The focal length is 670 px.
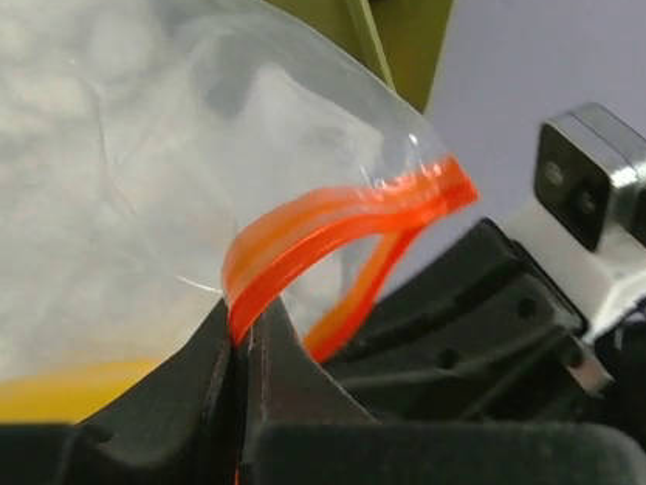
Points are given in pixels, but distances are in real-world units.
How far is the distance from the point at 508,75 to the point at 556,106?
65 millimetres

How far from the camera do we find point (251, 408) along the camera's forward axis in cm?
8.6

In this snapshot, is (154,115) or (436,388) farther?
(154,115)

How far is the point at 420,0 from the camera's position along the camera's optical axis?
68.4cm

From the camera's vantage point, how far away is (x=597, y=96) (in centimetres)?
74.8

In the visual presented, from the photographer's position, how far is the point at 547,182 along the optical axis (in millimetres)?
258

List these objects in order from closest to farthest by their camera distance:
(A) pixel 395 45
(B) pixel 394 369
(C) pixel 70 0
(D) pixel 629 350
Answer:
1. (B) pixel 394 369
2. (D) pixel 629 350
3. (C) pixel 70 0
4. (A) pixel 395 45

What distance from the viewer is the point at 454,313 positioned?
0.831 feet

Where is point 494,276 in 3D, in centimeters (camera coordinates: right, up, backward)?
(6.3, -1.2, -25.4)

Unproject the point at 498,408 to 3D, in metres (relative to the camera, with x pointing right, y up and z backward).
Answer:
(0.066, -0.063, -0.261)

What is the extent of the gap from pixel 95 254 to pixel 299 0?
21.8 cm

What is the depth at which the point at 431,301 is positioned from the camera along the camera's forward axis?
0.829 feet

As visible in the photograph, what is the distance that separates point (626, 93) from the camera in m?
0.735

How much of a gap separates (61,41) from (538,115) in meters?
0.547

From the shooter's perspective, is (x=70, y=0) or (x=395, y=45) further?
(x=395, y=45)

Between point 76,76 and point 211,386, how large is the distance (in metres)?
0.386

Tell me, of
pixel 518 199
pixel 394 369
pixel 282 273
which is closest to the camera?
pixel 282 273

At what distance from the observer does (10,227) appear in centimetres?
37.6

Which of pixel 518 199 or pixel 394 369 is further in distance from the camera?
pixel 518 199

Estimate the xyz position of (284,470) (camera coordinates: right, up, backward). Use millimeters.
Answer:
(-2, -11, -33)

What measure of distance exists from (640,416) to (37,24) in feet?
1.253

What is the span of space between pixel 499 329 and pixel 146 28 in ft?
1.123

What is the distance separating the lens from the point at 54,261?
0.409 meters
